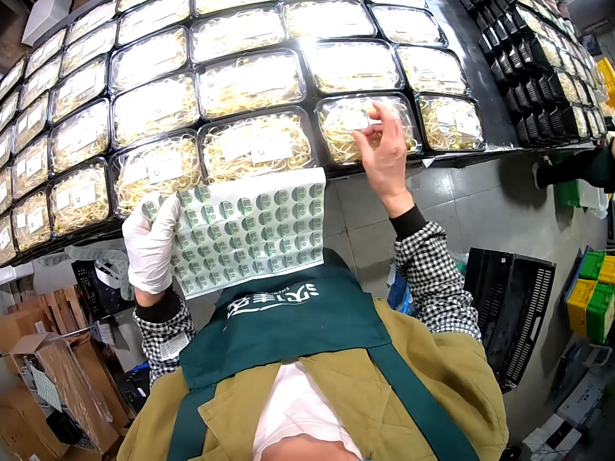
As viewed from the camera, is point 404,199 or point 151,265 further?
point 404,199

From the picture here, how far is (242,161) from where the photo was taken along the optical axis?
0.388 metres

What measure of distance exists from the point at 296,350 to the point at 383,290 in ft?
4.688

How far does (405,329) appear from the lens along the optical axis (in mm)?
319

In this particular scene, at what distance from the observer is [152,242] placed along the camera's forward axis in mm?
237

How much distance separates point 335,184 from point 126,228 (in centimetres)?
130.0

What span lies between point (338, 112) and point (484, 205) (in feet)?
5.302

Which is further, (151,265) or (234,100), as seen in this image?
(234,100)

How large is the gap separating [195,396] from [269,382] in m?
0.079

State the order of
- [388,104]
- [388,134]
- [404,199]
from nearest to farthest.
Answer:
1. [388,134]
2. [404,199]
3. [388,104]

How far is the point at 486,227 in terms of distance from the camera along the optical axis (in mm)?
1546

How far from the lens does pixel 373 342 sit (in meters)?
0.255

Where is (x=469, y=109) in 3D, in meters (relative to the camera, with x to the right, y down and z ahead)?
(0.349, -0.258, 0.437)

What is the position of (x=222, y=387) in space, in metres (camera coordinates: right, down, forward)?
(-0.081, 0.153, 0.211)

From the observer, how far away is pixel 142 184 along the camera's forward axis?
0.370 metres

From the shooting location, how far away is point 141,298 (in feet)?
0.849

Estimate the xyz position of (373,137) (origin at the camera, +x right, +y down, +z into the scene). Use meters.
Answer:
(0.110, -0.154, 0.407)

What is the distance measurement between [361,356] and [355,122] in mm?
350

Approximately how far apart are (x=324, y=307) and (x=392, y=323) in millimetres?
117

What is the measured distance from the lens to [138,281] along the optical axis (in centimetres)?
24.5

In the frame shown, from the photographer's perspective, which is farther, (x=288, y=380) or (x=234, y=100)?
(x=234, y=100)

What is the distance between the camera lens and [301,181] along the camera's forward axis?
0.288 metres

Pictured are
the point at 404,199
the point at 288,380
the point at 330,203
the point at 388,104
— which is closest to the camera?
the point at 288,380
